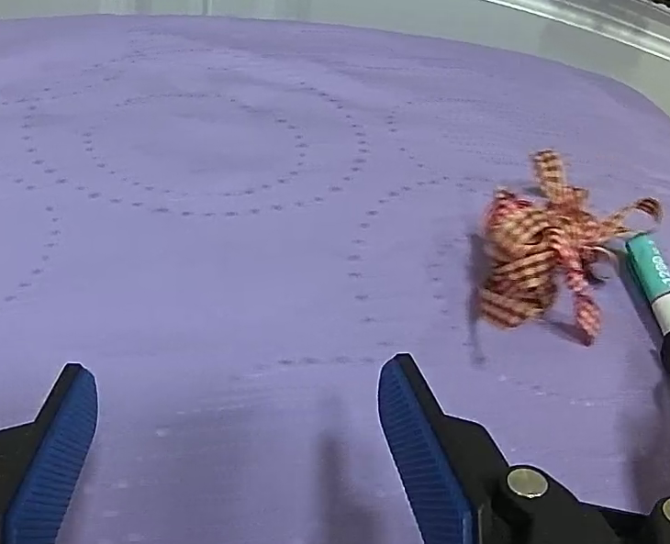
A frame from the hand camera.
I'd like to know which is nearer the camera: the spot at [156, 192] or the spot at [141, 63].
the spot at [156, 192]
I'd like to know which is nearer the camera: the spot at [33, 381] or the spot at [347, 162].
the spot at [33, 381]
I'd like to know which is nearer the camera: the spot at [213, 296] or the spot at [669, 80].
the spot at [213, 296]
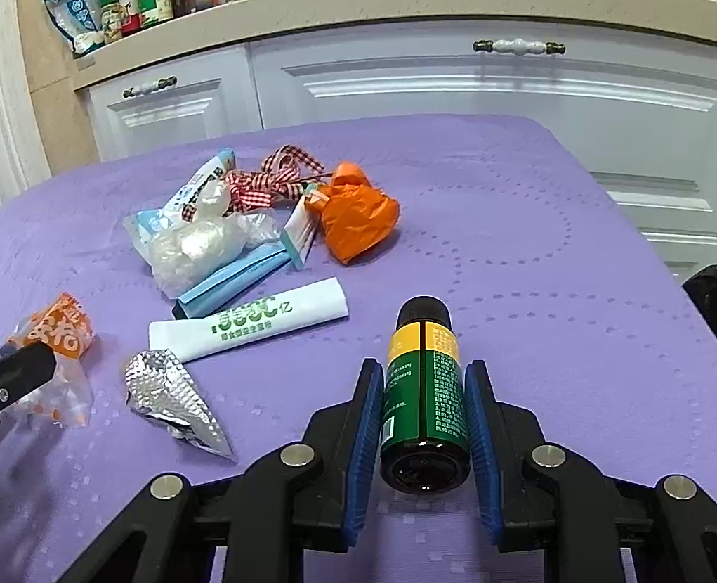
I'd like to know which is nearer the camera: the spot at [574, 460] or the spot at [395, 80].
the spot at [574, 460]
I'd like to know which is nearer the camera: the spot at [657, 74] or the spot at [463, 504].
the spot at [463, 504]
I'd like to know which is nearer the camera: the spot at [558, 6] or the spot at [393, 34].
the spot at [558, 6]
